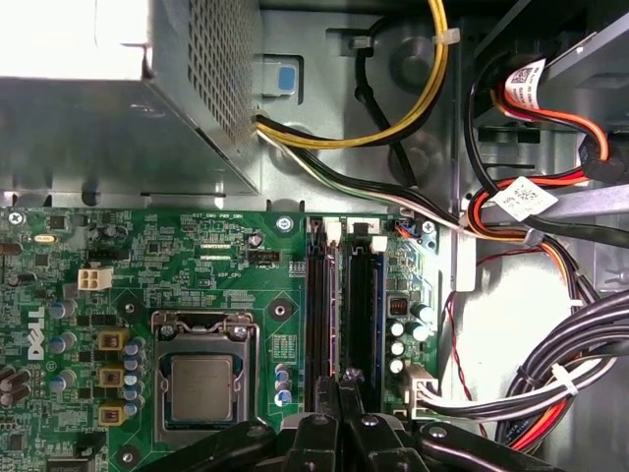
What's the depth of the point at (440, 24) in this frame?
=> Approx. 13 centimetres.
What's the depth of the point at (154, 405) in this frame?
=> Approx. 19 centimetres.
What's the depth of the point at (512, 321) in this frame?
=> Approx. 22 centimetres.
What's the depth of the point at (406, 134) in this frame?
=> Approx. 16 centimetres.
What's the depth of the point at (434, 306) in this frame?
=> Approx. 20 centimetres.
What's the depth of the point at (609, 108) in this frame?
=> Approx. 17 centimetres.
